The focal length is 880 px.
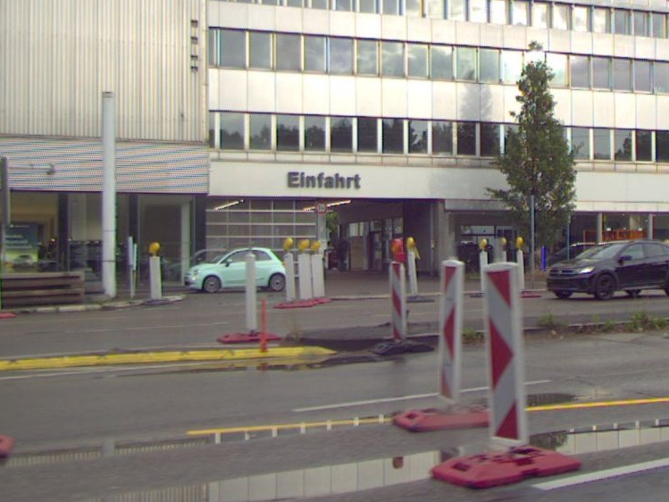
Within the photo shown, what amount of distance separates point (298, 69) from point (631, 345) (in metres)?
30.0

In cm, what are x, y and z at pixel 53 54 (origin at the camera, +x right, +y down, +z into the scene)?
(-976, -655, 3102)

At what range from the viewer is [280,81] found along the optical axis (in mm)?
39230

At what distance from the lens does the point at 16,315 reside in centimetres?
1756

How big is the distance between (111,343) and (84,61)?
69.8 ft

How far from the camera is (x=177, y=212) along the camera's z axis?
41.6m

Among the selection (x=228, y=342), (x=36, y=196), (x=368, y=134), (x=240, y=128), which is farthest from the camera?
(x=368, y=134)

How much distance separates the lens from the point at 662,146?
5499 cm

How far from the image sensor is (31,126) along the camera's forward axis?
30.8m

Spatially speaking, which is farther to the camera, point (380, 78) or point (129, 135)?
point (380, 78)

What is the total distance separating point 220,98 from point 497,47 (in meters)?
13.9

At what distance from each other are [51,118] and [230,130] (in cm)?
1320

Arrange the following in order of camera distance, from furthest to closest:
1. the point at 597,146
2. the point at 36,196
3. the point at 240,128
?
1. the point at 597,146
2. the point at 240,128
3. the point at 36,196

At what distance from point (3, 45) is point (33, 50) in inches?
38.6

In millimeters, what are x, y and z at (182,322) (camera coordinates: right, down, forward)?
(-2594, 1177, 15343)

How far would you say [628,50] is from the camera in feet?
145

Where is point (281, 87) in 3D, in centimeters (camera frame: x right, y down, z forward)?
(-233, -700, 3920)

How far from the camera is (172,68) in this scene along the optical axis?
32431mm

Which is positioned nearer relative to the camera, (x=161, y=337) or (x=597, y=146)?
(x=161, y=337)

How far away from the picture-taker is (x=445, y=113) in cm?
4254

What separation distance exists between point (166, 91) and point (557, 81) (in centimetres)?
2039

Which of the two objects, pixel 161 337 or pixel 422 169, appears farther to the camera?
pixel 422 169

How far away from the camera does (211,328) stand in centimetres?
1437
